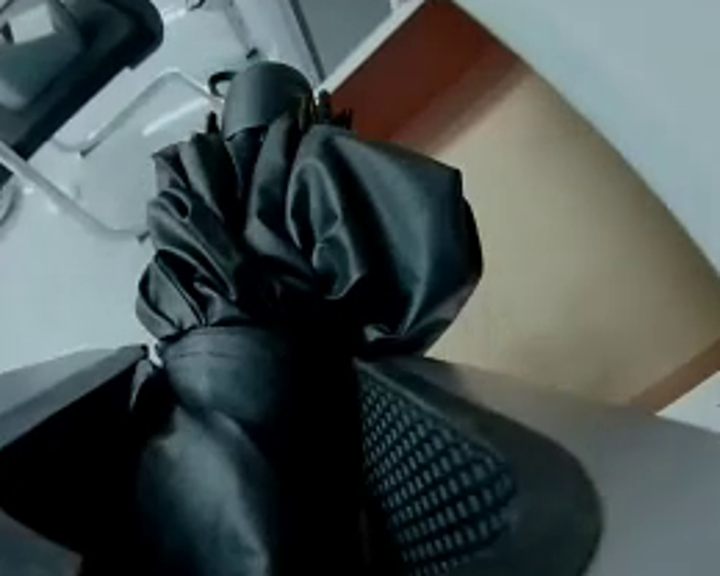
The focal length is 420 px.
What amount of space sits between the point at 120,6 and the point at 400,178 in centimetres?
85.7

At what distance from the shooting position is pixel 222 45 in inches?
46.53

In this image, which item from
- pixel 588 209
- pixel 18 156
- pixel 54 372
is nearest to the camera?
pixel 54 372

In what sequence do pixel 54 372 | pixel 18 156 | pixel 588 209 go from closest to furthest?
1. pixel 54 372
2. pixel 588 209
3. pixel 18 156

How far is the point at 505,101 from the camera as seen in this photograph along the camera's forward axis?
1.078 ft

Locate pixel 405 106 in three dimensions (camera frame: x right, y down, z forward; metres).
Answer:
(0.043, -0.145, 0.327)

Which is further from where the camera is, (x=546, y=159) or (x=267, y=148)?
(x=546, y=159)

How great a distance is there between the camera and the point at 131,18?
2.024 feet

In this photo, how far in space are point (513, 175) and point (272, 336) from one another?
28.0cm

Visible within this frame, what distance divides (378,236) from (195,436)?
0.06 meters

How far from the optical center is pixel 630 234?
30.2cm

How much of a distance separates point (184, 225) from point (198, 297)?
0.71 inches

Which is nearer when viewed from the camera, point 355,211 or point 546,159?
point 355,211

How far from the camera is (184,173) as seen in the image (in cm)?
9.7

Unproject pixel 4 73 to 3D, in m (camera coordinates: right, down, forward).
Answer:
(-0.655, -0.359, 0.520)

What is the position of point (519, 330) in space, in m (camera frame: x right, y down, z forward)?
(0.110, 0.033, 0.308)

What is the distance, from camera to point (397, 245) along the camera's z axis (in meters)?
0.10

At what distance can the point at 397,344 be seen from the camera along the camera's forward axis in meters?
0.11

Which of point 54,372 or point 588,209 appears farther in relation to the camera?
point 588,209

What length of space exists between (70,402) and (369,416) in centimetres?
6.7

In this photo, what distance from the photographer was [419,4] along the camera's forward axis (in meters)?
0.26

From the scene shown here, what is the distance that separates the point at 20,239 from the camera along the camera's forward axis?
1060mm
